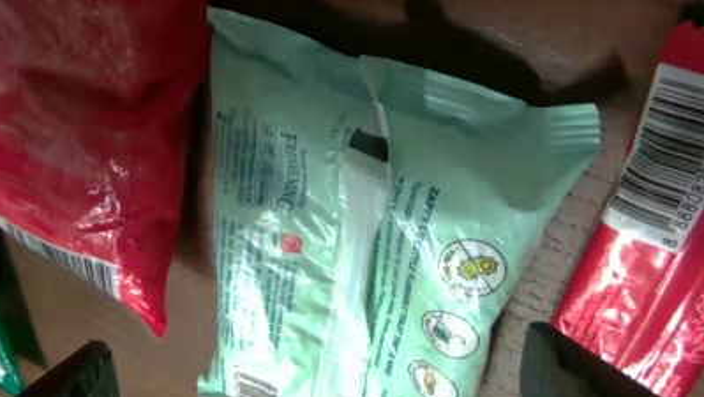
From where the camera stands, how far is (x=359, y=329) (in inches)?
5.65

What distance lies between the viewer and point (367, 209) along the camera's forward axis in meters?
0.120

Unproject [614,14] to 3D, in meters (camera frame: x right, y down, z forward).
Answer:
(0.048, -0.034, 0.108)

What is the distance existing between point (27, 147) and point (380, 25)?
3.95 inches

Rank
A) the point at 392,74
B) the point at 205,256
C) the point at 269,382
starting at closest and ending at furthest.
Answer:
1. the point at 392,74
2. the point at 269,382
3. the point at 205,256

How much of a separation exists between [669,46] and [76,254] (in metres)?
0.152

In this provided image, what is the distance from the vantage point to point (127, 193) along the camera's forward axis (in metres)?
0.149

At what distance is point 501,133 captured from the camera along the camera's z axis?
11.4cm

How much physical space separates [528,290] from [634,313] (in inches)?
1.00

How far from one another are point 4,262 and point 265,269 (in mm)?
159

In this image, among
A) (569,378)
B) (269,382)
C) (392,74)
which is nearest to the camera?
(569,378)

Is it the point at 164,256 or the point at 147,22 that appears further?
the point at 164,256

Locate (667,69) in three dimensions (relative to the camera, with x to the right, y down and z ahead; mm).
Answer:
(56, -23, 104)

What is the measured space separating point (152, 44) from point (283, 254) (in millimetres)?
57

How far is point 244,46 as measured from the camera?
12.6 cm

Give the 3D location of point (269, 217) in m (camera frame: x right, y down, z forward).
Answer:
(-0.020, 0.004, 0.134)

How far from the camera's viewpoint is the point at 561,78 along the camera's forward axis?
0.117 meters

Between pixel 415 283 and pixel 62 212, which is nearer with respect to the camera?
pixel 415 283

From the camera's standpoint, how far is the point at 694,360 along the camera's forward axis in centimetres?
12.4

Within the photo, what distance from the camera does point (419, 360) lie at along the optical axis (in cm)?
13.8

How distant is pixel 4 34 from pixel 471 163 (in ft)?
0.367

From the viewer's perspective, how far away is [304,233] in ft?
0.438

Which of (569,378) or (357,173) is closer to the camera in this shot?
(569,378)
